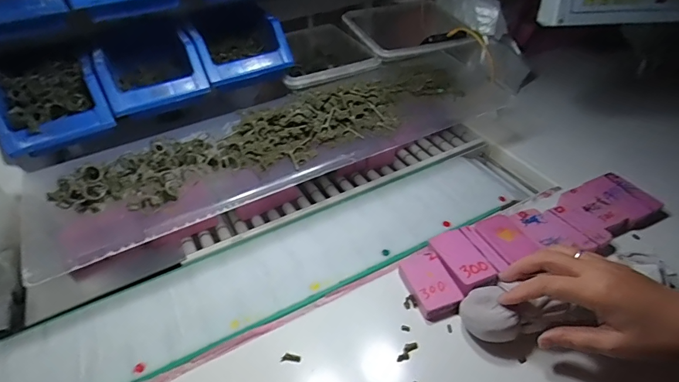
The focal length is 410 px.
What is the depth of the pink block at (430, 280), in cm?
45.1
